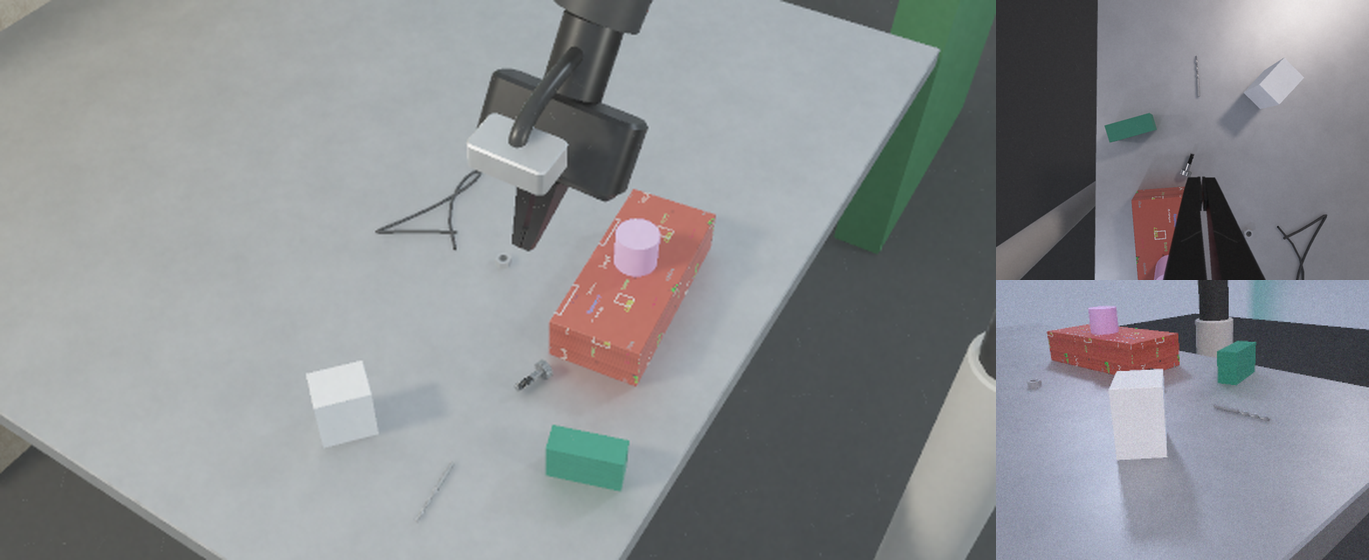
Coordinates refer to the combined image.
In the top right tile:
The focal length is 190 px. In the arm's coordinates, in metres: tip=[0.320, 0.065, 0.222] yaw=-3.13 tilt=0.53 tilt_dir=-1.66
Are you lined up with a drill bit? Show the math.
Drill bit: pixel (1197, 78)
Spot straight below the gripper: (1183, 147)
Error right in the image ≈ 0.022 m
Error up in the image ≈ 0.121 m
Image right, in the arm's axes = (cos(yaw), sin(yaw)) = (cos(-3.13), sin(-3.13)) = (-1.000, -0.012)
Image up, in the arm's axes = (-sin(yaw), cos(yaw)) = (0.012, -1.000)
Move = error right × image right + error up × image up = 0.022 × (-1.000, -0.012) + 0.121 × (0.012, -1.000) = (-0.021, -0.121) m
New position = tip + move = (0.320, 0.065) + (-0.021, -0.121) = (0.299, -0.056) m
Length of the move = √((-0.021)² + (-0.121)²) = 0.123 m
Lined up (within 0.02 m)? 0.123 ≥ 0.02, so no
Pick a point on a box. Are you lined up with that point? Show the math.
Box: pixel (1154, 226)
Spot straight below the gripper: (1183, 147)
Error right in the image ≈ -0.048 m
Error up in the image ≈ -0.117 m
Image right, in the arm's axes = (cos(yaw), sin(yaw)) = (cos(-3.13), sin(-3.13)) = (-1.000, -0.012)
Image up, in the arm's axes = (-sin(yaw), cos(yaw)) = (0.012, -1.000)
Move = error right × image right + error up × image up = -0.048 × (-1.000, -0.012) + (-0.117) × (0.012, -1.000) = (0.047, 0.118) m
New position = tip + move = (0.320, 0.065) + (0.047, 0.118) = (0.367, 0.183) m
Length of the move = √(0.047² + 0.118²) = 0.127 m
Lined up (within 0.02 m)? 0.127 ≥ 0.02, so no
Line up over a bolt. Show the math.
Bolt: pixel (1188, 167)
Spot straight below the gripper: (1183, 147)
Error right in the image ≈ 0.007 m
Error up in the image ≈ -0.033 m
Image right, in the arm's axes = (cos(yaw), sin(yaw)) = (cos(-3.13), sin(-3.13)) = (-1.000, -0.012)
Image up, in the arm's axes = (-sin(yaw), cos(yaw)) = (0.012, -1.000)
Move = error right × image right + error up × image up = 0.007 × (-1.000, -0.012) + (-0.033) × (0.012, -1.000) = (-0.007, 0.033) m
New position = tip + move = (0.320, 0.065) + (-0.007, 0.033) = (0.313, 0.098) m
Length of the move = √((-0.007)² + 0.033²) = 0.034 m
Already lined up (within 0.02 m)? 0.034 ≥ 0.02, so no
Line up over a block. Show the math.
Block: pixel (1131, 127)
Spot straight below the gripper: (1183, 147)
Error right in the image ≈ -0.083 m
Error up in the image ≈ 0.035 m
Image right, in the arm's axes = (cos(yaw), sin(yaw)) = (cos(-3.13), sin(-3.13)) = (-1.000, -0.012)
Image up, in the arm's axes = (-sin(yaw), cos(yaw)) = (0.012, -1.000)
Move = error right × image right + error up × image up = -0.083 × (-1.000, -0.012) + 0.035 × (0.012, -1.000) = (0.083, -0.034) m
New position = tip + move = (0.320, 0.065) + (0.083, -0.034) = (0.403, 0.031) m
Length of the move = √(0.083² + (-0.034)²) = 0.090 m
Already lined up (within 0.02 m)? 0.090 ≥ 0.02, so no
